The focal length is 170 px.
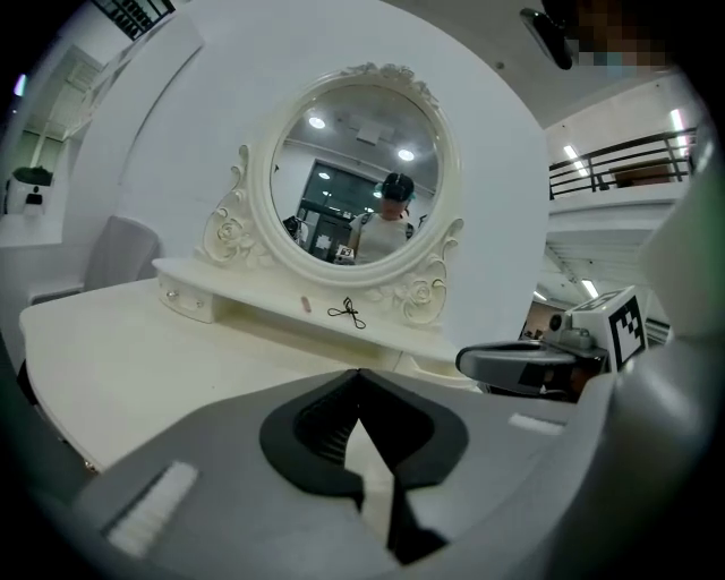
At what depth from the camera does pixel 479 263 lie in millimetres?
479

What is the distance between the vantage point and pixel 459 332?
51.2 centimetres

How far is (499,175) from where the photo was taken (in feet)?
1.422

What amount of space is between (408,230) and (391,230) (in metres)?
0.044

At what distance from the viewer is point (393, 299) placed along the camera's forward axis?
0.429 metres

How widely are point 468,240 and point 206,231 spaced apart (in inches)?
28.47

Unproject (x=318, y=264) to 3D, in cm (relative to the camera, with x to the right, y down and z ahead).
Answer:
(-9.4, -5.4, 38.2)

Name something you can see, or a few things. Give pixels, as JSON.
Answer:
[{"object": "mirror", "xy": [357, 171]}]

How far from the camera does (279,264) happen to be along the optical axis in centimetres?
37.8

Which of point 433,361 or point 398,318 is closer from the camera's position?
point 433,361

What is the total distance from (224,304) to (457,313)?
24.77 inches

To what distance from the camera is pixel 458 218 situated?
0.394 m

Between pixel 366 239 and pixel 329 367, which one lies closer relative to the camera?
pixel 329 367

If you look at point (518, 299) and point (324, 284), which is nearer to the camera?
point (324, 284)

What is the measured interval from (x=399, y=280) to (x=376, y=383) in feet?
1.164

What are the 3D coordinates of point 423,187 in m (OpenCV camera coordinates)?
(0.176, -0.281, 0.421)

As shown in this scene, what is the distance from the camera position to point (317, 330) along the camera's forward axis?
0.401 metres

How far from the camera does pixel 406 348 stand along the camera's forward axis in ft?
1.016
